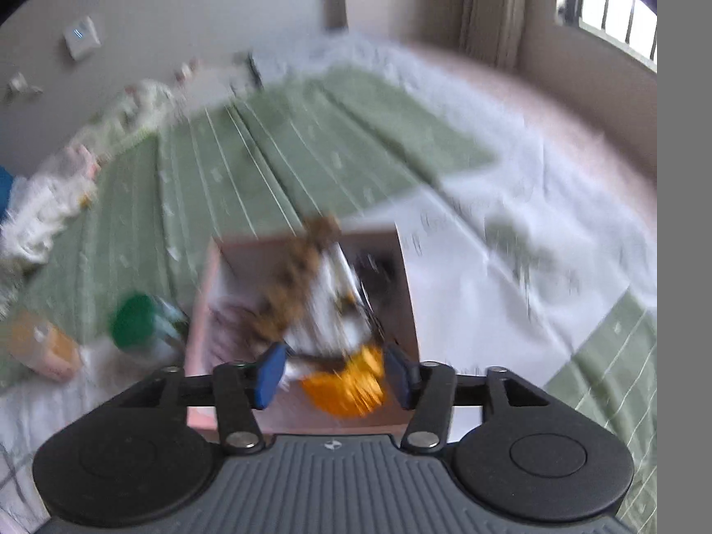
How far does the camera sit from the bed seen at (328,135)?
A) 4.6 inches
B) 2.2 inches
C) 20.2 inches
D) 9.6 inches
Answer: C) 20.2 inches
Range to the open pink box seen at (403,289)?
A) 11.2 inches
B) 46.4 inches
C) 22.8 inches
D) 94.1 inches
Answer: A) 11.2 inches
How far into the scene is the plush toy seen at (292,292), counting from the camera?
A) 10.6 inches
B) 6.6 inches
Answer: A) 10.6 inches
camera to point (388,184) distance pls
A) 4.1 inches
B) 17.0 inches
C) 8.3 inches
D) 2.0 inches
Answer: B) 17.0 inches
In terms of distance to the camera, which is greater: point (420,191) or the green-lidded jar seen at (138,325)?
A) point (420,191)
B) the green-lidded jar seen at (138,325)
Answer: A) point (420,191)
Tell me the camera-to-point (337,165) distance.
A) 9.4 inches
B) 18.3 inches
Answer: B) 18.3 inches
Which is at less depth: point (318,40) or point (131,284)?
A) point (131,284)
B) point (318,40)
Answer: A) point (131,284)
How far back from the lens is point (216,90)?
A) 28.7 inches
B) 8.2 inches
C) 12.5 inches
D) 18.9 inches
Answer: A) 28.7 inches
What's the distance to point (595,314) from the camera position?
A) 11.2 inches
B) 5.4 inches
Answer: A) 11.2 inches
